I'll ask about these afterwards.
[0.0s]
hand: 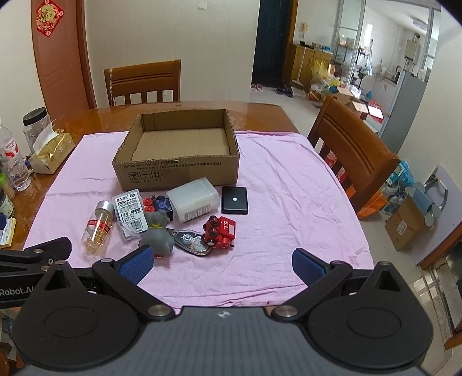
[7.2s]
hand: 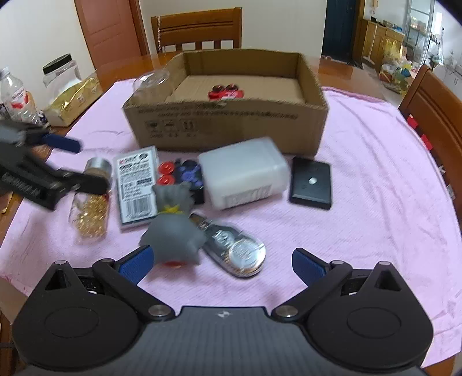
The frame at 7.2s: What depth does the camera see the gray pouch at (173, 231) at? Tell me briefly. Approximately 6.9 inches.
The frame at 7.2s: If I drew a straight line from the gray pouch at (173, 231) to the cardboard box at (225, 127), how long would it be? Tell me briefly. Just about 5.5 inches.
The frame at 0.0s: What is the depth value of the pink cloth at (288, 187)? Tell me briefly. Close to 18.1 inches.
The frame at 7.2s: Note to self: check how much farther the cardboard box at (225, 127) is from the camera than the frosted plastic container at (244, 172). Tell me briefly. The gap is 1.5 inches.
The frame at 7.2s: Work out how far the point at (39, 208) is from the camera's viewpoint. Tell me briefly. Maybe 9.7 inches.
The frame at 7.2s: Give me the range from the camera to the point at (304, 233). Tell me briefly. It's about 8.2 inches away.
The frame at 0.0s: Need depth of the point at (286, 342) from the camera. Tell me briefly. 1.7 inches, roughly.
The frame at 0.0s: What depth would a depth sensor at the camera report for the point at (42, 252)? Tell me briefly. It's about 4.0 inches away.
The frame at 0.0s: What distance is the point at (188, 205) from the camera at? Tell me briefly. Depth: 14.5 inches.
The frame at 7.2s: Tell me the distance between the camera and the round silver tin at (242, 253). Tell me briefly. The depth is 7.5 inches.
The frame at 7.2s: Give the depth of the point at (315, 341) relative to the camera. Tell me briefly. About 1.6 inches.
